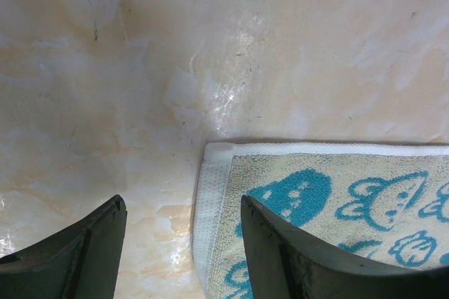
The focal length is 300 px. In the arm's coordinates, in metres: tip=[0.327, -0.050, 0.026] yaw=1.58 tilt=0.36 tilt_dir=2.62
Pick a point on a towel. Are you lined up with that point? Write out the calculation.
Towel: pixel (376, 196)
Spot straight below the gripper: (178, 187)
Error right in the image ≈ 0.136 m
Error up in the image ≈ -0.028 m
Image right, in the arm's axes = (cos(yaw), sin(yaw)) = (cos(1.58), sin(1.58)) = (-0.009, 1.000)
Image up, in the arm's axes = (-sin(yaw), cos(yaw)) = (-1.000, -0.009)
Move = error right · image right + error up · image up = 0.136 · (-0.009, 1.000) + (-0.028) · (-1.000, -0.009) = (0.027, 0.136) m
Goal = tip + move = (0.327, -0.050) + (0.027, 0.136) = (0.354, 0.086) m
Length of the move = √(0.027² + 0.136²) = 0.139 m
Lined up (within 0.02 m)? 0.139 ≥ 0.02, so no
